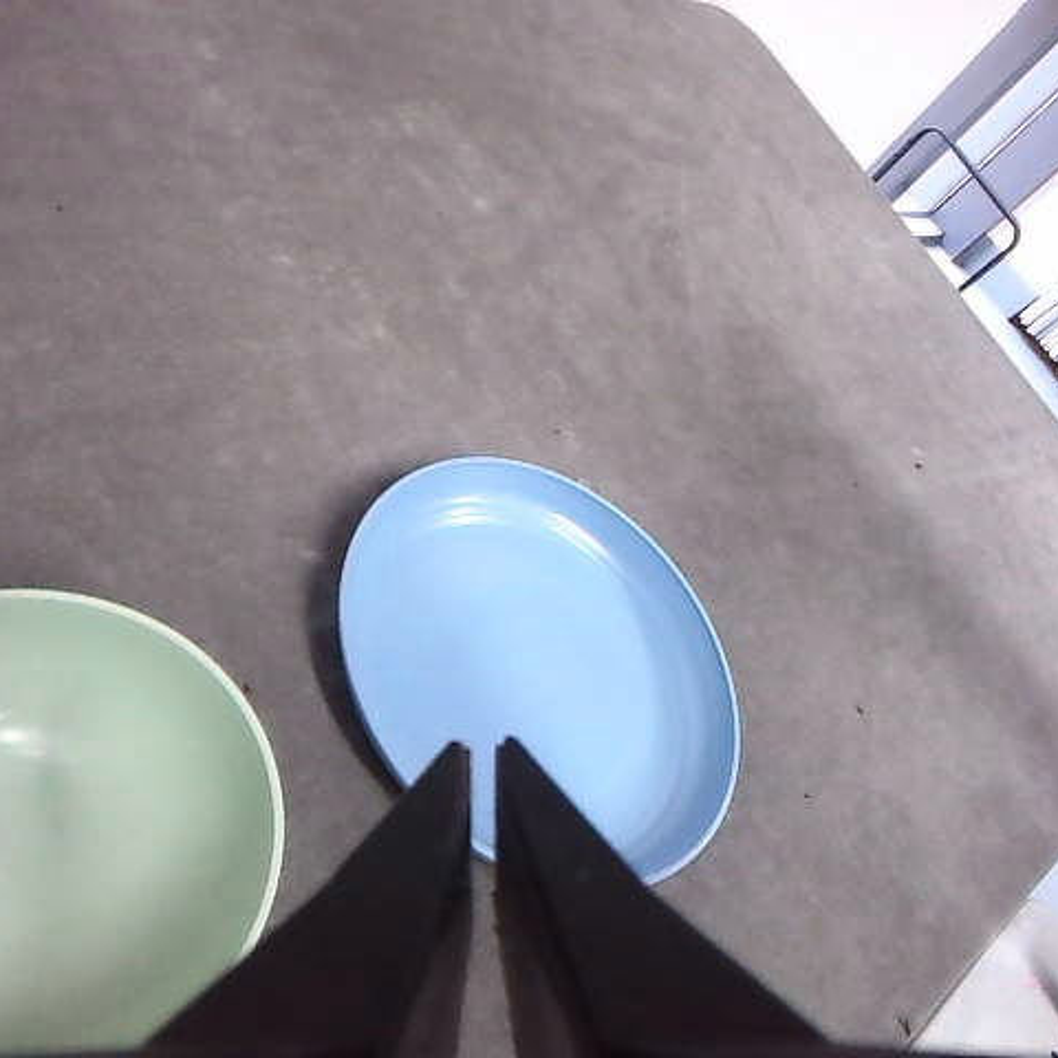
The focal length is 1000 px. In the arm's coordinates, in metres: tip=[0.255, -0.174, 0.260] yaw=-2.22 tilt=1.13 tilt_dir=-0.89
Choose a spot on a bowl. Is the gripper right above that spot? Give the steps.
Bowl: pixel (18, 825)
Going straight down, the gripper lands: below the image
Gap right in the image ≈ -0.047 m
Gap up in the image ≈ 0.079 m
Image right, in the arm's axes = (cos(yaw), sin(yaw)) = (cos(-2.22), sin(-2.22)) = (-0.605, -0.797)
Image up, in the arm's axes = (-sin(yaw), cos(yaw)) = (0.797, -0.605)
Move = gap right × image right + gap up × image up = -0.047 × (-0.605, -0.797) + 0.079 × (0.797, -0.605) = (0.091, -0.010) m
Target = tip + move = (0.255, -0.174) + (0.091, -0.010) = (0.346, -0.184) m
Distance to move = √(0.091² + (-0.010)²) = 0.092 m
Lined up (within 0.02 m)? 0.092 ≥ 0.02, so no
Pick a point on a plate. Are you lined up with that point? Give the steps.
Plate: pixel (536, 657)
Going straight down, the gripper lands: below the image
Gap right in the image ≈ 0.140 m
Gap up in the image ≈ 0.193 m
Image right, in the arm's axes = (cos(yaw), sin(yaw)) = (cos(-2.22), sin(-2.22)) = (-0.605, -0.797)
Image up, in the arm's axes = (-sin(yaw), cos(yaw)) = (0.797, -0.605)
Move = gap right × image right + gap up × image up = 0.140 × (-0.605, -0.797) + 0.193 × (0.797, -0.605) = (0.069, -0.228) m
Target = tip + move = (0.255, -0.174) + (0.069, -0.228) = (0.324, -0.402) m
Distance to move = √(0.069² + (-0.228)²) = 0.238 m
Lined up (within 0.02 m)? 0.238 ≥ 0.02, so no
